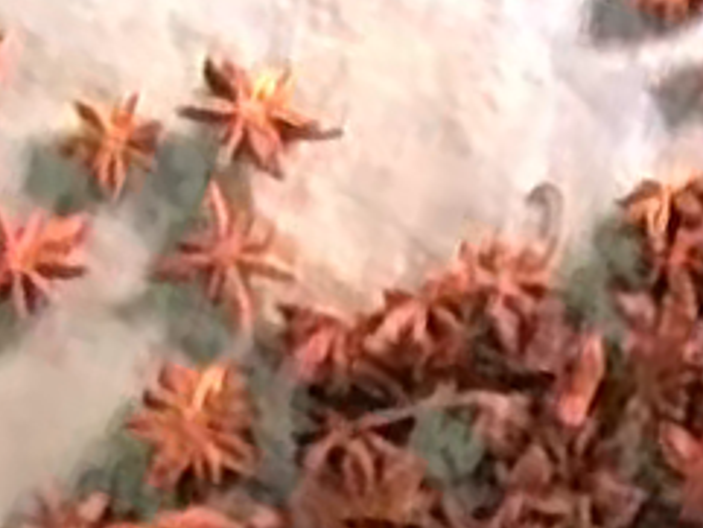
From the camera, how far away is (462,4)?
17.43 inches

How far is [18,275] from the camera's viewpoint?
42.2 cm

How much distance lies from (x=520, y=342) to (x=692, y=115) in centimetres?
7.0

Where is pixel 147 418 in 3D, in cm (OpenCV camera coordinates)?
(-4.2, 3.2, 40.5)

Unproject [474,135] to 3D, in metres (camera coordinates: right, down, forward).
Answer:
(0.028, -0.029, 0.434)

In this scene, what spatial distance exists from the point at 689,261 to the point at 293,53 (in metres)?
0.103

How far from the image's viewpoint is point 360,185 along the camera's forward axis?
1.431ft

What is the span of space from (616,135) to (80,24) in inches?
4.92

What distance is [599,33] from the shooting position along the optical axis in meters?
0.437

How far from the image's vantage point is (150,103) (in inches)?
17.34

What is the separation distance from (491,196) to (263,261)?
0.053 meters

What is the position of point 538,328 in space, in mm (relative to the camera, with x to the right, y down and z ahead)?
(39, 13, 402)

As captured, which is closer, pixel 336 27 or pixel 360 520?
pixel 360 520

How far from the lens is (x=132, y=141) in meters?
0.428

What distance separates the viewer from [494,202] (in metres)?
0.430

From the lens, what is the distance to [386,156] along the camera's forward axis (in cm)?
43.6

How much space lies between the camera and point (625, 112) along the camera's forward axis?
431mm

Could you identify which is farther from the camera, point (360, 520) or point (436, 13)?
point (436, 13)

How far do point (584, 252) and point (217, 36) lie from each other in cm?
9.7

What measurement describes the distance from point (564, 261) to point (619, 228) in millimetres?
14
